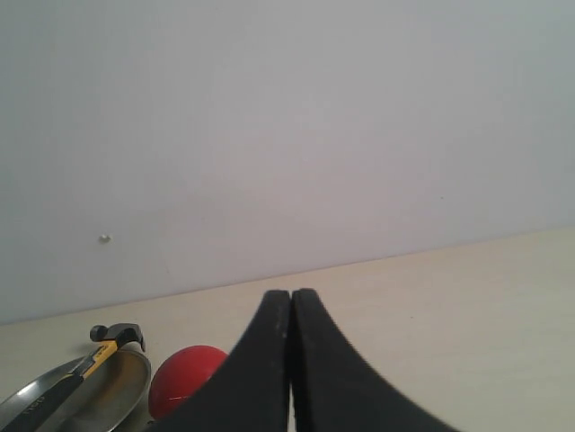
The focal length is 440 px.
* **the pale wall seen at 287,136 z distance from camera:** 24.6 in
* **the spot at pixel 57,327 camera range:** 29.0 in
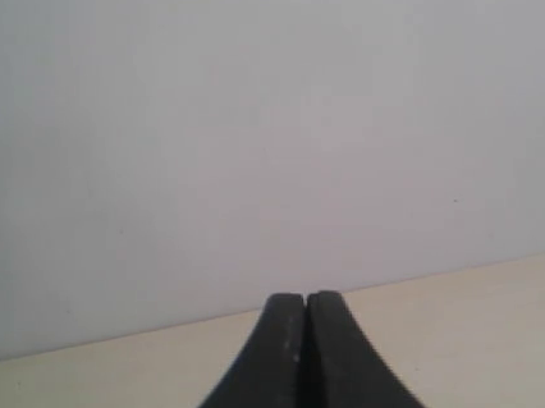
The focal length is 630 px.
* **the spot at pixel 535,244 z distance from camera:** 26.2 in
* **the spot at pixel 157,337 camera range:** 28.1 in
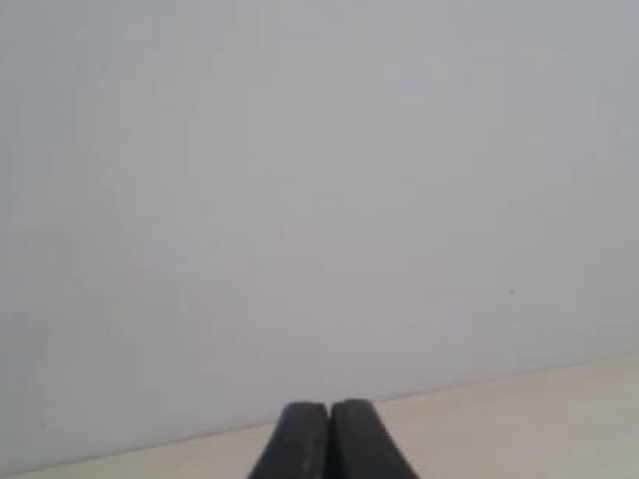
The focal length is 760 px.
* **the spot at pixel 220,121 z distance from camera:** 24.3 in
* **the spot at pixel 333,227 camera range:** 25.3 in
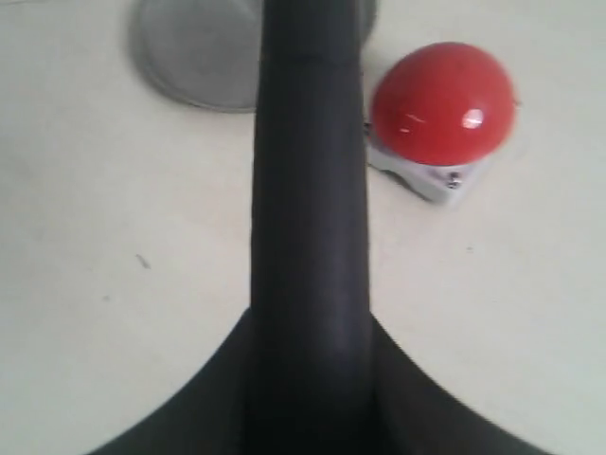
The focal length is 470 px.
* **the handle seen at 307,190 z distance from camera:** 2.9 in
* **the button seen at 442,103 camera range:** 11.2 in
